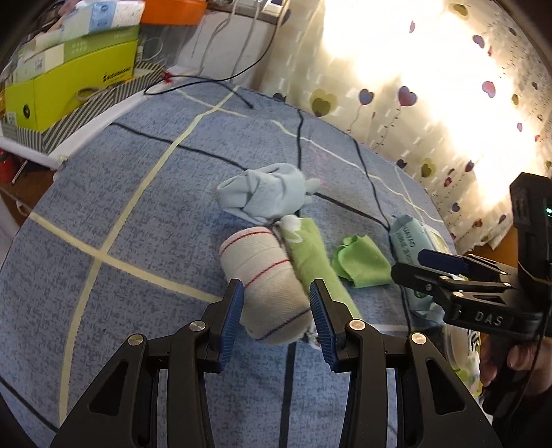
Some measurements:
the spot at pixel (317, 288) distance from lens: 0.106m
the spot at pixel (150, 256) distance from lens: 0.142m
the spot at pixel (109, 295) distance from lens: 0.111m
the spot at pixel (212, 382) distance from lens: 0.111m
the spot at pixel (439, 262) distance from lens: 0.170m
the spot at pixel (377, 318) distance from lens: 0.197m
